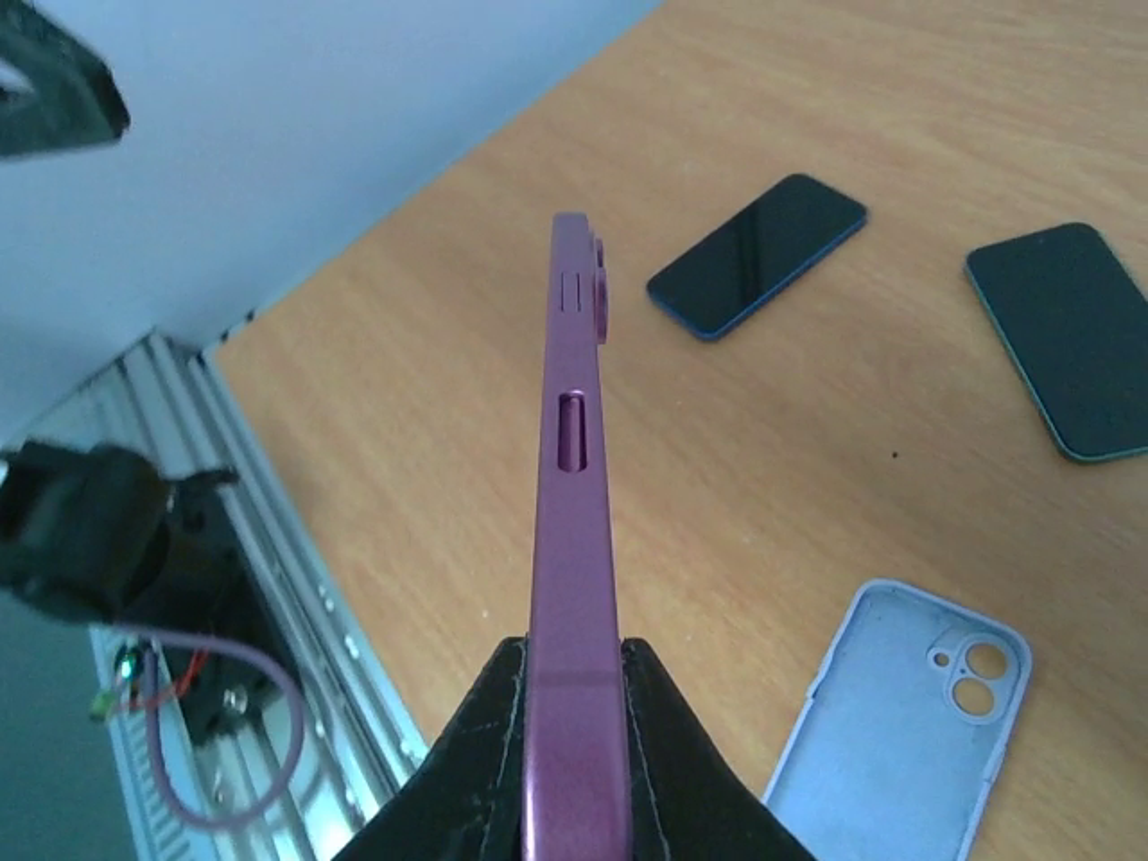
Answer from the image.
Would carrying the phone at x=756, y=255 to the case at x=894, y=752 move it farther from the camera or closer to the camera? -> closer
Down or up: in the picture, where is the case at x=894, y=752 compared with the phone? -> down
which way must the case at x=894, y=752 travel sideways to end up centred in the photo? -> left
